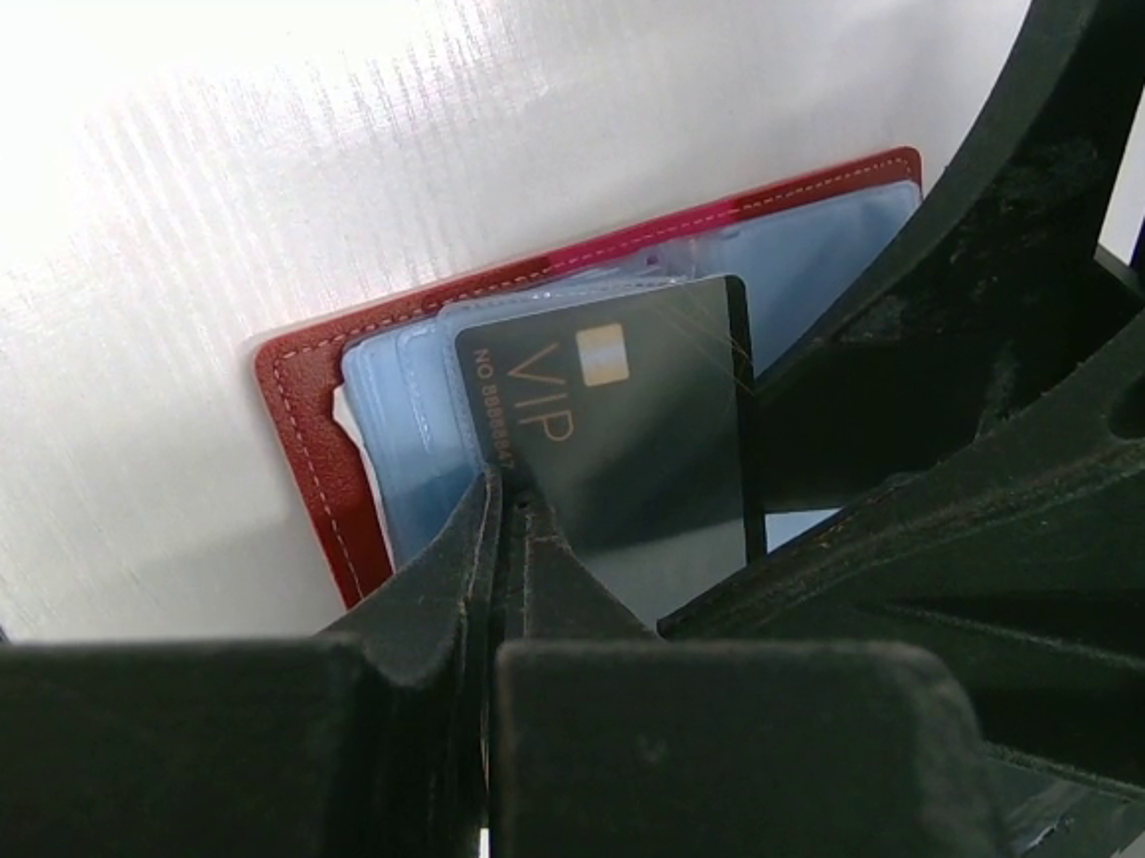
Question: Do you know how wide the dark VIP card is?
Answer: About 5.3 cm.

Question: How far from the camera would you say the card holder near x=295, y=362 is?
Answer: 13.6 cm or so.

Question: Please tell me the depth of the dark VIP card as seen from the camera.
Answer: Close to 14.6 cm.

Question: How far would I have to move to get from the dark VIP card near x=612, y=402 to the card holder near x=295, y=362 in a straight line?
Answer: Roughly 5.8 cm.

